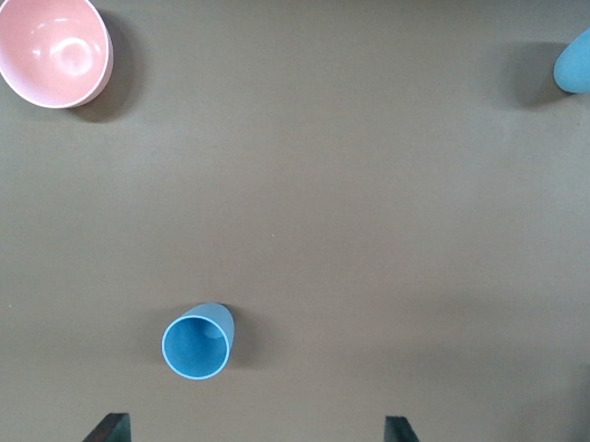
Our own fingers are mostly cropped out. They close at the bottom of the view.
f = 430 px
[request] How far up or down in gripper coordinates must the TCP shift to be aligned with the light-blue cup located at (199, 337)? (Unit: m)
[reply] 0.080 m down
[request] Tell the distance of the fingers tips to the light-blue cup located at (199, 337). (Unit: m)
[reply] approx. 0.434 m
